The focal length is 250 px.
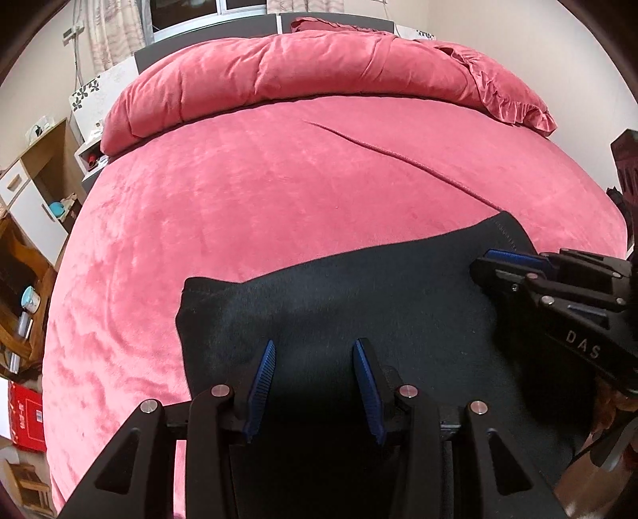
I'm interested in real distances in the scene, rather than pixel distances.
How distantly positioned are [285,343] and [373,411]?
63mm

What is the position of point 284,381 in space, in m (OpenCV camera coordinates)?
(-0.015, 0.052, 0.116)

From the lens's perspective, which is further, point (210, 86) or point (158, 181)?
point (210, 86)

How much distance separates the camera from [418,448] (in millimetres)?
49

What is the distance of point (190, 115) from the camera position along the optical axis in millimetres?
437

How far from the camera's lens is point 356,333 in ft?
0.418

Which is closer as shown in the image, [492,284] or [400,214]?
[492,284]

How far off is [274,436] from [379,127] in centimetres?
46.0

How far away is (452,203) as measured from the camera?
0.247 m

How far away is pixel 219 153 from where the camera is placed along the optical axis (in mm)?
330

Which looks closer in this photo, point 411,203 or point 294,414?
point 294,414

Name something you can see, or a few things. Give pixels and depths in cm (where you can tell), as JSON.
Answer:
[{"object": "red box", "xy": [24, 419]}, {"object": "black pants", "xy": [359, 296], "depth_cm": 13.8}, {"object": "pink bed", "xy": [279, 180], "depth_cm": 27.3}]

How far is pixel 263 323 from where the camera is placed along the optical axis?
0.132m

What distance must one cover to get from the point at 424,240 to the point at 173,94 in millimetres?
597

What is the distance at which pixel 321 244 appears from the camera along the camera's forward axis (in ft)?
0.712

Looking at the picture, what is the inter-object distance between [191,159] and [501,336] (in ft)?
1.492

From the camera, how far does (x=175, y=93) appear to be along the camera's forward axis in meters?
0.368

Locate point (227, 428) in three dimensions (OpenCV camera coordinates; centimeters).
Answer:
(-2.7, 4.6, 6.2)
